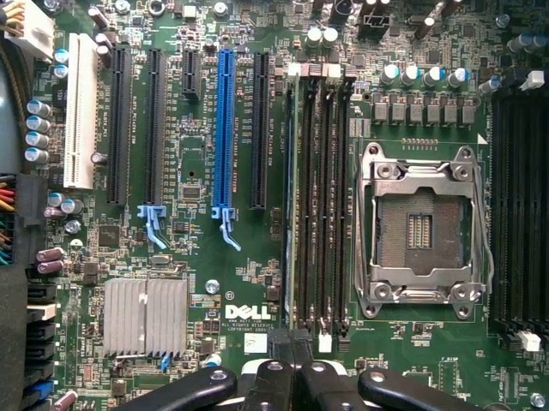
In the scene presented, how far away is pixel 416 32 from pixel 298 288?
16.9cm

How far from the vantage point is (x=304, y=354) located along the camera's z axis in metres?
0.116

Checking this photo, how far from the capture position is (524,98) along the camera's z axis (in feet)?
0.657

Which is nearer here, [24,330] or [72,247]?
[24,330]

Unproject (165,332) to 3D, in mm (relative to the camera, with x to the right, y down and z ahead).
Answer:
(-62, 71, 192)

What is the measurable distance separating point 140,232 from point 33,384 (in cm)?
10.4

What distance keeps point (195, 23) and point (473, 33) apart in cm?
17.1

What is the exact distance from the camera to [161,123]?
198 millimetres

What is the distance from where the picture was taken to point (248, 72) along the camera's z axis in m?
0.203

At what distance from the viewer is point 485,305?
202 millimetres

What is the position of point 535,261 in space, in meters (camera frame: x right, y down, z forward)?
(0.156, 0.031, 0.199)

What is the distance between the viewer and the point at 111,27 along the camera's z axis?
20.0 cm

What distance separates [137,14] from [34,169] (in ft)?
0.366

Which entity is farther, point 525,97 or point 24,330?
point 525,97

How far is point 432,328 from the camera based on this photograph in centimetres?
20.1

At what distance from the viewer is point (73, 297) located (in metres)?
0.198

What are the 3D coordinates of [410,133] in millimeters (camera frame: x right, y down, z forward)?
(82, -46, 203)

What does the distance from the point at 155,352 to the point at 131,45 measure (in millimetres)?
182

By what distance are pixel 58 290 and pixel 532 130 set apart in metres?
0.299

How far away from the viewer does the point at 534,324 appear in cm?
19.3
